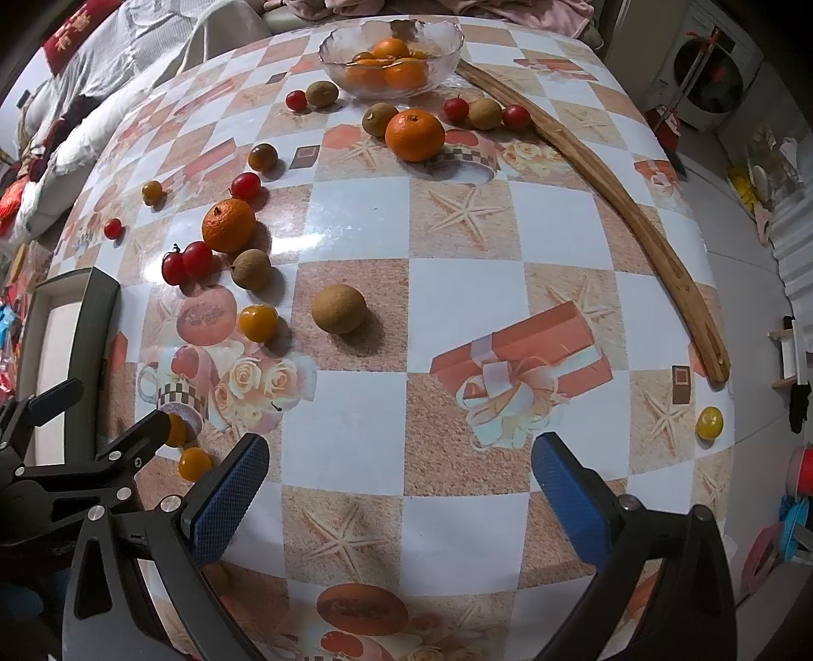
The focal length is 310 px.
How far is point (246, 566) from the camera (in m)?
0.141
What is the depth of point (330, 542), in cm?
14.3
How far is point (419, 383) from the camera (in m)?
0.157
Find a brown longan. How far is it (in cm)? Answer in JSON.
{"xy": [339, 309], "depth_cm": 14.5}
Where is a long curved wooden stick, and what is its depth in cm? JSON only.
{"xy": [631, 208], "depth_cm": 15.8}
